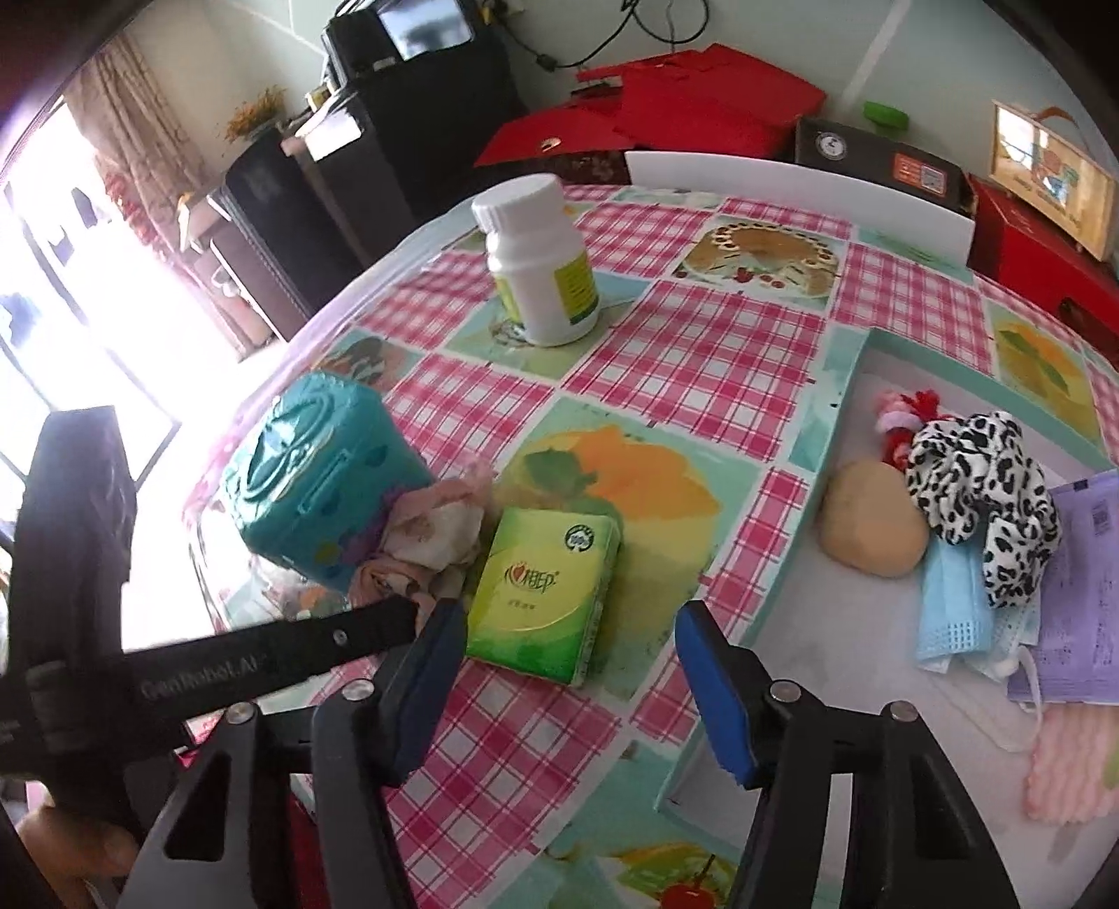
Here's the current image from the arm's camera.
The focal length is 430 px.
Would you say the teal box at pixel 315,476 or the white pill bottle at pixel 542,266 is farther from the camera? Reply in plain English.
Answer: That's the white pill bottle.
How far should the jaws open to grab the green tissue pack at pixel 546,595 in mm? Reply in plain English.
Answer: About 49 millimeters across.
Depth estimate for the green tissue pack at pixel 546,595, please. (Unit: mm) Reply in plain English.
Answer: 152 millimeters from the camera.
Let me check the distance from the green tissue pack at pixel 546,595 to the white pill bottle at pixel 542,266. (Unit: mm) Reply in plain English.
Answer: Roughly 173 millimeters in a straight line.
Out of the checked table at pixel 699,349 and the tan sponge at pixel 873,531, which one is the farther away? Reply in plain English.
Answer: Looks like the checked table.
